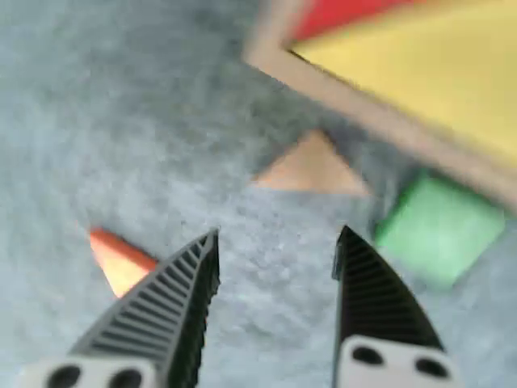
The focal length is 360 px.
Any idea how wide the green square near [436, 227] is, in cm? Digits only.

3.7

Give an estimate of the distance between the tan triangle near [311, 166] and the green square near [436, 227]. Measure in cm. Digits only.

5.3

